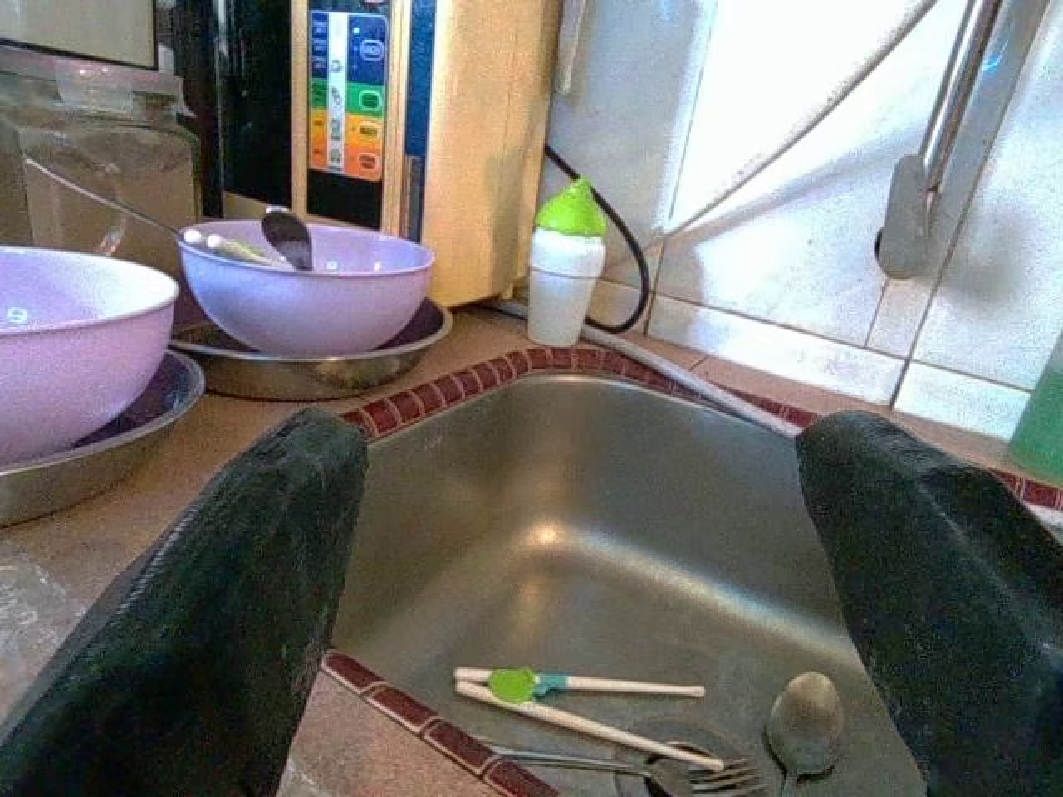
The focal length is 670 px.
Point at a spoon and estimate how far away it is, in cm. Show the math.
Location: (806, 724)
Opposite edges: (764, 728), (842, 728)
Size in the image = 842 - 764 = 78 px
Physical size ≈ 4.7 cm
Depth = focal length × physical size / size in the image = 670 × 4.7 / 78 = 40.4 cm
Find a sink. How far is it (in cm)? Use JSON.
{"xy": [582, 517], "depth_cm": 49.0}
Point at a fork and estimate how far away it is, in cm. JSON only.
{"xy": [665, 769], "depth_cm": 35.4}
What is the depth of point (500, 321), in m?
0.519
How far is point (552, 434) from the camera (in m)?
0.470
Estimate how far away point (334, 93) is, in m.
0.438
